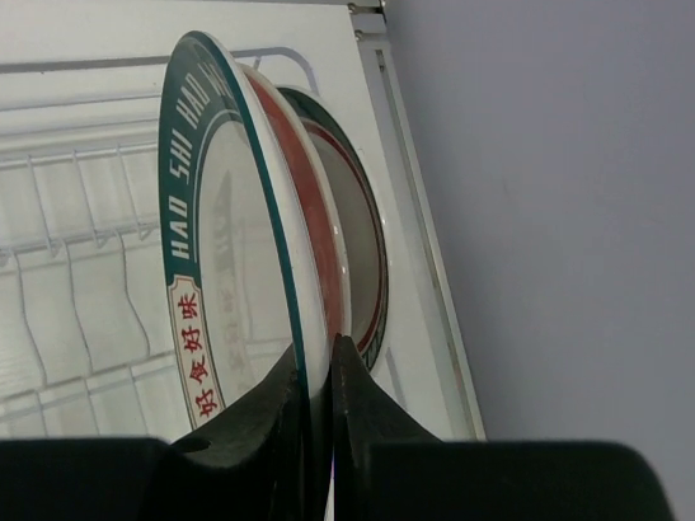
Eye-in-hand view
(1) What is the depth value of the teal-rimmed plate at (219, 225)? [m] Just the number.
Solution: 0.236
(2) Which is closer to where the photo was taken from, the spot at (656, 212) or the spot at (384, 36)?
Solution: spot at (656, 212)
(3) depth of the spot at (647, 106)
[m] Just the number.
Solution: 0.333
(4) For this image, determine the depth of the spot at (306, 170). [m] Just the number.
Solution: 0.169
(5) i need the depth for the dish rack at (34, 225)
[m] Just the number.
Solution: 0.359
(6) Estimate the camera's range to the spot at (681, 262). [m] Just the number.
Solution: 0.330
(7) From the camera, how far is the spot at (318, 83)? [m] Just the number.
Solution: 0.479
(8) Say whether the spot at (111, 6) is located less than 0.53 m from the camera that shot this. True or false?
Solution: true
